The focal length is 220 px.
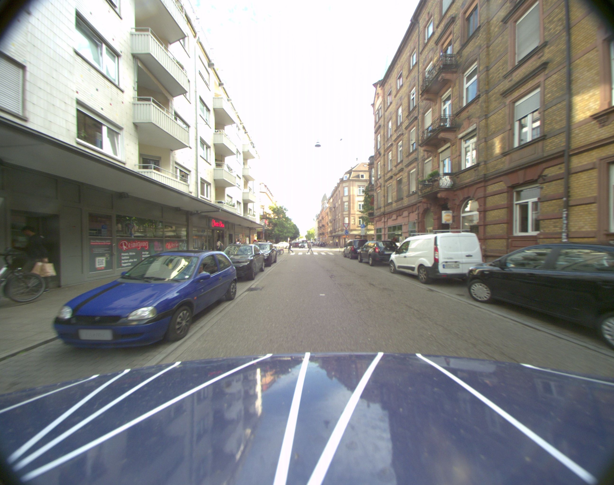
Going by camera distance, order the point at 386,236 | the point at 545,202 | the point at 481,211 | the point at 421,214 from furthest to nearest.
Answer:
1. the point at 386,236
2. the point at 421,214
3. the point at 481,211
4. the point at 545,202

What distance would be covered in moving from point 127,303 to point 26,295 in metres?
4.03

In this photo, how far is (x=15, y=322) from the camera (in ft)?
14.2

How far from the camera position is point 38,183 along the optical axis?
6023 mm

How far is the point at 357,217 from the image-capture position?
49091 millimetres

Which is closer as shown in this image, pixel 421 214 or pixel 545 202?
pixel 545 202

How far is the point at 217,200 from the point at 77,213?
1207 centimetres

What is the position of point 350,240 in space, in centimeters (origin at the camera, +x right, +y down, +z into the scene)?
(965, -100, 4918)

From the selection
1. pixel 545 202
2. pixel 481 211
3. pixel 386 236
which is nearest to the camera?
pixel 545 202

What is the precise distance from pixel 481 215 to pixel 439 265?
618 cm

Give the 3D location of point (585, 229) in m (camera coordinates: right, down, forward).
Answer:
(8.85, -0.48, 6.89)

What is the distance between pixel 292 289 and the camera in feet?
25.5

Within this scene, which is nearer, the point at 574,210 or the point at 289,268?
the point at 574,210

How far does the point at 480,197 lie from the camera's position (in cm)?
1079

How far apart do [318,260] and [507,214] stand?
1301 centimetres

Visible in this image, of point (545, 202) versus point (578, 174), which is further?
point (545, 202)

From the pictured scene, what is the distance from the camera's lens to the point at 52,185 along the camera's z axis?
6358 millimetres

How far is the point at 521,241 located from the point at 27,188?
1675 centimetres

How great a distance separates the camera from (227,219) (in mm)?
18468

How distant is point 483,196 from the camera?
1059 cm

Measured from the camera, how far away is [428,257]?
742 centimetres

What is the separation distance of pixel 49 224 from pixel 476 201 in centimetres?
1705

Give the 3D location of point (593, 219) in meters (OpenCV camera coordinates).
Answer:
(8.87, -0.78, 6.70)
